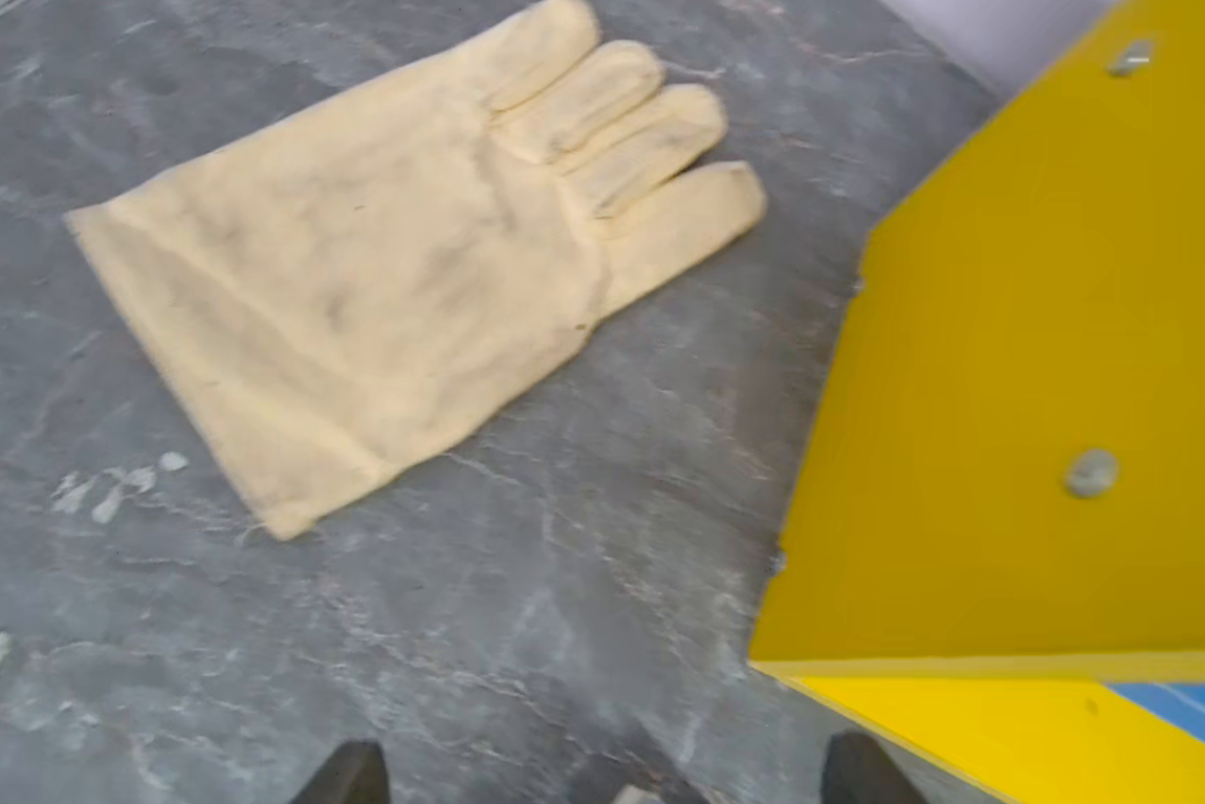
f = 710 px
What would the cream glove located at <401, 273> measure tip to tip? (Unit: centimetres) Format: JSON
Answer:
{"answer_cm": 24.4}
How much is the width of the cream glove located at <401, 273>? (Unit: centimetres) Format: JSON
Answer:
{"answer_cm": 13.9}
